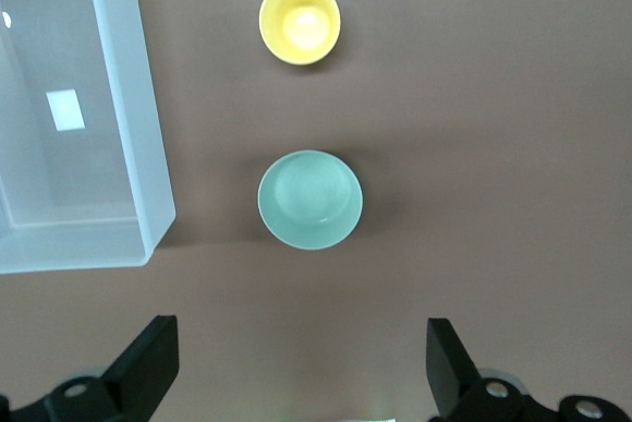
As seen by the hand camera, should the hand move up or down to line up on the yellow cup at 300,13?
1) up 2) down
1
Does the end effector need a leftward or rightward shift to align with the yellow cup at 300,13?
1) left 2) right
1
Estimate the straight-line distance from the gripper tips to the pale green bowl at 310,192.
1) 14.3 inches 2) 25.7 inches
1
